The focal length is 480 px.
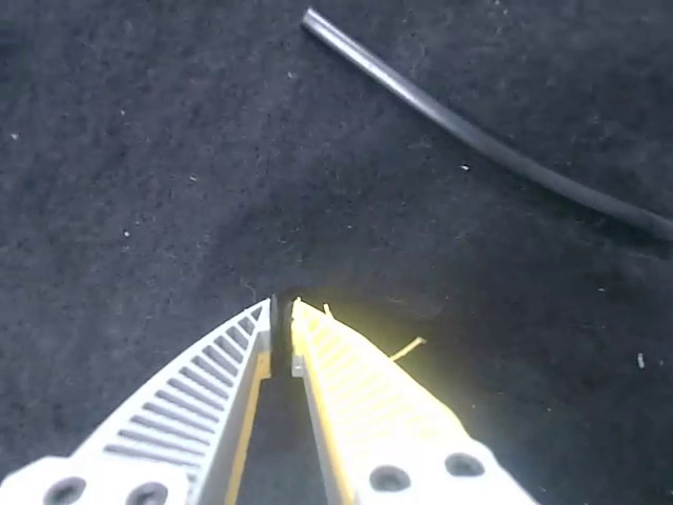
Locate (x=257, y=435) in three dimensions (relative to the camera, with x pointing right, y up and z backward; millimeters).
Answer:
(-18, -50, -127)

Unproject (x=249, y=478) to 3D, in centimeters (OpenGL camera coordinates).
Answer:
(-2.0, -6.2, -12.8)

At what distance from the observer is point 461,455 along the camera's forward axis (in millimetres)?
74

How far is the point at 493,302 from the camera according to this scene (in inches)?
4.79

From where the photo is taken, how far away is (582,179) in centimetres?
11.8

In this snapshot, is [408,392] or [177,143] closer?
[408,392]

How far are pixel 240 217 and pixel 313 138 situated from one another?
0.089ft

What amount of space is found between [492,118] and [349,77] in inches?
1.44

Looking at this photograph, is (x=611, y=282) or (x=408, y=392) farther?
(x=611, y=282)

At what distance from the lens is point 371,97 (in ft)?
0.388

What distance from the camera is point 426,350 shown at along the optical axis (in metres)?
0.123

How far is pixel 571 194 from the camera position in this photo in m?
0.119

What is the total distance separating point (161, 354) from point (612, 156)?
0.407 ft

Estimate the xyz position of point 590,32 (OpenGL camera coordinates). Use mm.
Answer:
(64, 51, -116)

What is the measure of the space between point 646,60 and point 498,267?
0.061m

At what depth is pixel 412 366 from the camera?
0.124m

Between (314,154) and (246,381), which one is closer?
(246,381)

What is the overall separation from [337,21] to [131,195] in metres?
0.067

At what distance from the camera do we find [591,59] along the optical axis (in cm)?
11.6

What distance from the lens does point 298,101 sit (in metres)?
0.119

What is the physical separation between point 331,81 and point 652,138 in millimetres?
80
